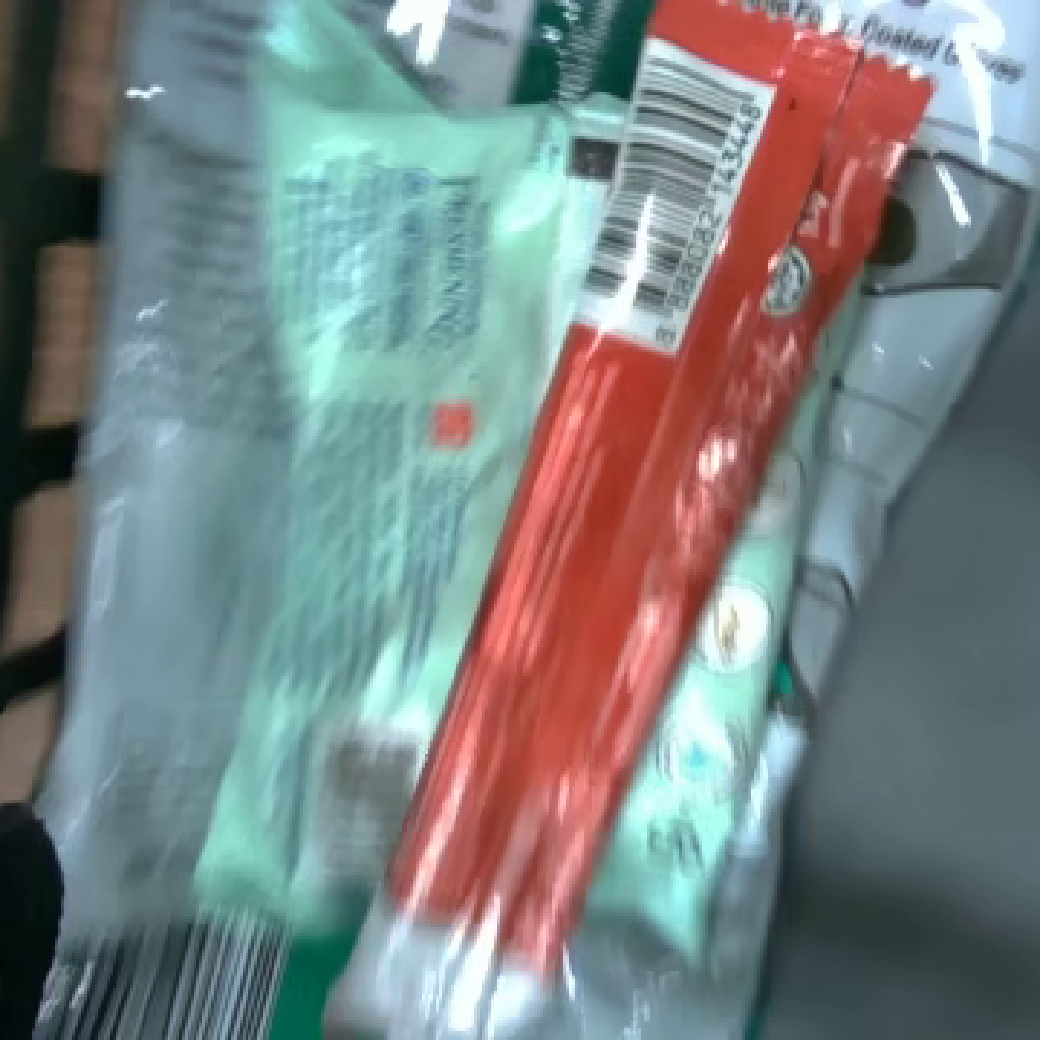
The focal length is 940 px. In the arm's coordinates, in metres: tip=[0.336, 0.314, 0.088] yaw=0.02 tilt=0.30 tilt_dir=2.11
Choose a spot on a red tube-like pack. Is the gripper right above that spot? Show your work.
Red tube-like pack: pixel (775, 117)
Where the gripper would land: (623, 717)
Offset right in the picture ≈ 0.017 m
Offset up in the picture ≈ 0.078 m
Picture right, in the arm's axes = (cos(yaw), sin(yaw)) = (cos(0.02), sin(0.02)) = (1.000, 0.020)
Picture up, in the arm's axes = (-sin(yaw), cos(yaw)) = (-0.020, 1.000)
Move = offset right × picture right + offset up × picture up = 0.017 × (1.000, 0.020) + 0.078 × (-0.020, 1.000) = (0.015, 0.078) m
Goal = tip + move = (0.336, 0.314) + (0.015, 0.078) = (0.351, 0.392) m
Length of the move = √(0.015² + 0.078²) = 0.079 m
Lined up (within 0.02 m)? 0.079 ≥ 0.02, so no
